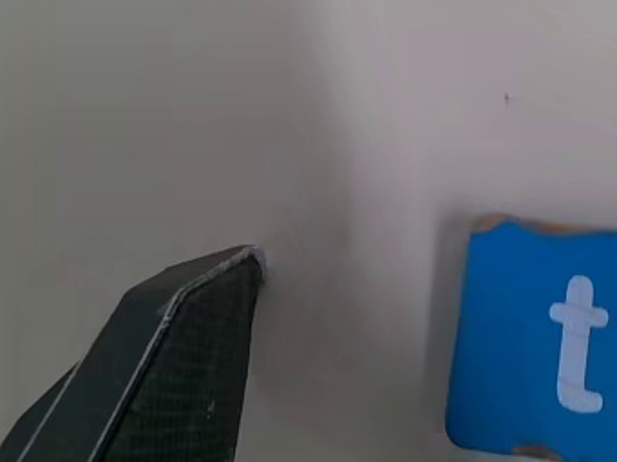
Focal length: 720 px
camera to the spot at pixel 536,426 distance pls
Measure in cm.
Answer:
9.1
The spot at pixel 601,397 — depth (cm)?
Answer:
9.0
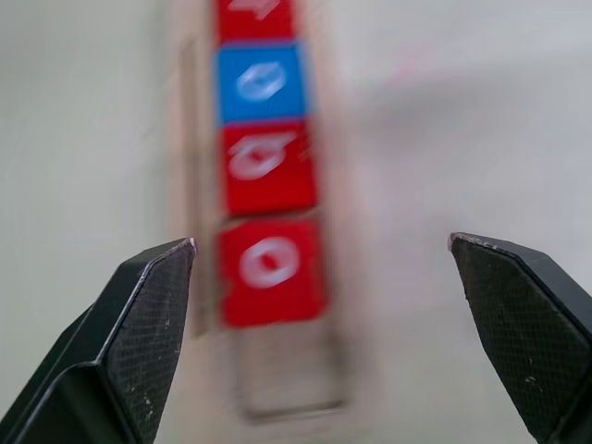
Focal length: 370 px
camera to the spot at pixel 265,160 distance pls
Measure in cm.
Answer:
12.2
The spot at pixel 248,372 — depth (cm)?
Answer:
11.1
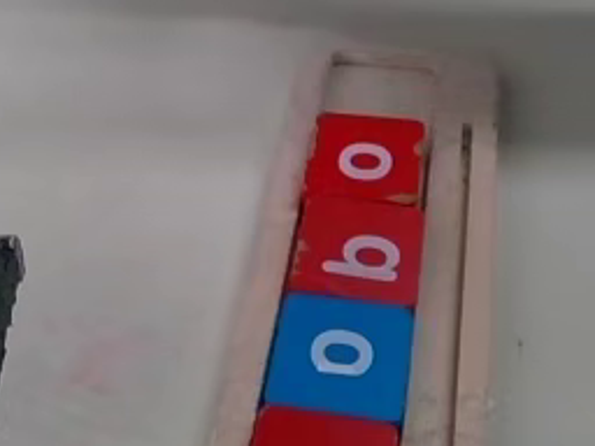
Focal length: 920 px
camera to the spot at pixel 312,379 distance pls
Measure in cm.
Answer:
20.8
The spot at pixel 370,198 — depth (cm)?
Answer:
24.4
